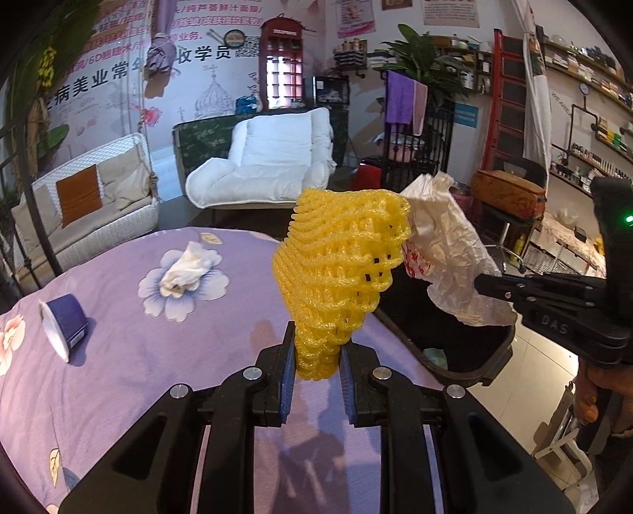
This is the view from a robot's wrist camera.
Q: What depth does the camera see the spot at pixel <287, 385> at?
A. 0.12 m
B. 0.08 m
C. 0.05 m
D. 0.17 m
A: B. 0.08 m
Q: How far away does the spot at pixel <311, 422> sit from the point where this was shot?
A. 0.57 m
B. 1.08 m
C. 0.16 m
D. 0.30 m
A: C. 0.16 m
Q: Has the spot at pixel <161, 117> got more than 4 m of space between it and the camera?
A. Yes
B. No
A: B. No
